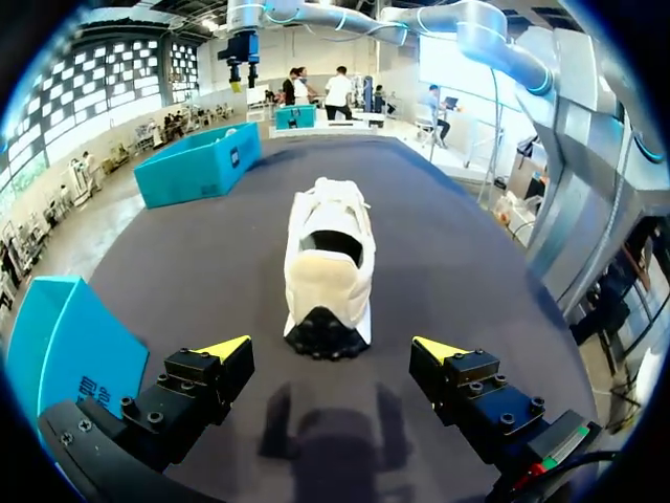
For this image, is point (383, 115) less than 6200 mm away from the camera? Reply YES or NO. YES.
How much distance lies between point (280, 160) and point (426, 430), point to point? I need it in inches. 30 in.
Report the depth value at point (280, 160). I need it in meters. 0.68 m.
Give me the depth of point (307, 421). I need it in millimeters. 163 mm.
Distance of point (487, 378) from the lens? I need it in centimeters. 6 cm.
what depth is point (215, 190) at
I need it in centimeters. 48 cm.
